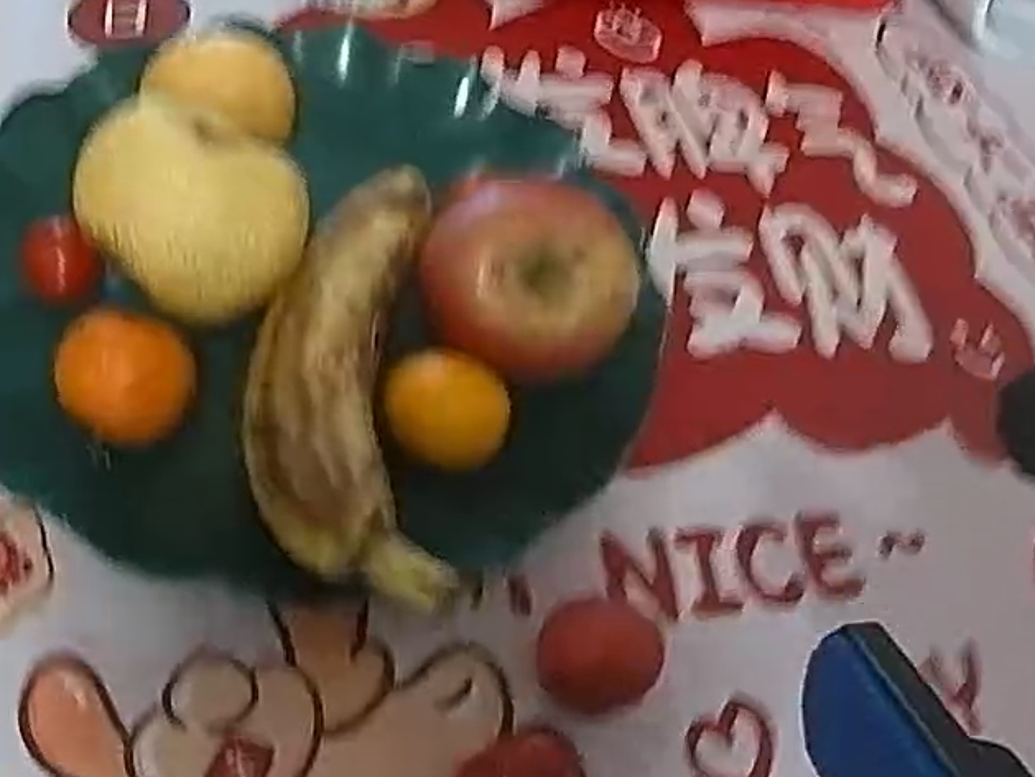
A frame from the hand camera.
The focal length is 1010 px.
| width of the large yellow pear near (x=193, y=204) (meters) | 0.072 |
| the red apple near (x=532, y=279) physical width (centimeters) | 6.4 |
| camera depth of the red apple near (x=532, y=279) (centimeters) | 28.8 |
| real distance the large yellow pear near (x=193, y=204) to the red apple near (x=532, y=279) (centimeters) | 9.8 |
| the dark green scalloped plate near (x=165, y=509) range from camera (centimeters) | 27.1 |
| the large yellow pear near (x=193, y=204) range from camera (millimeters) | 274 |
